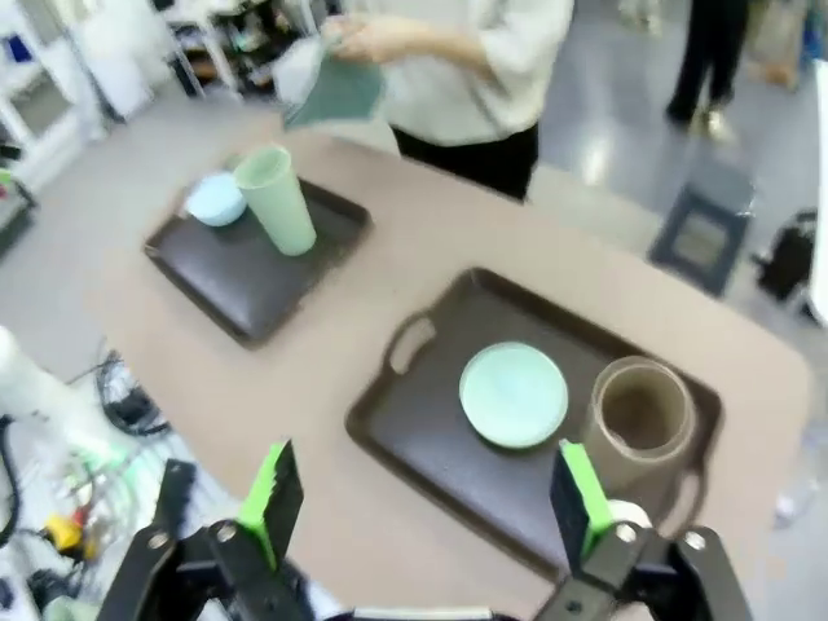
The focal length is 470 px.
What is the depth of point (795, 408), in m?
0.468
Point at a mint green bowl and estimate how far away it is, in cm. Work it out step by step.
Position in the image: (512, 387)
Endpoints: (469, 417), (560, 371)
Apparent size = √((560 - 469)² + (417 - 371)²) = 102 px
Actual size ≈ 11.1 cm
Distance = focal length × actual size / apparent size = 470 × 11.1 / 102 = 51.1 cm
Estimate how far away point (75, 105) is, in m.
2.818
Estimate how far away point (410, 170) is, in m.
0.787
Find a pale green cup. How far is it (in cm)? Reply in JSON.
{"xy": [265, 177], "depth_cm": 64.2}
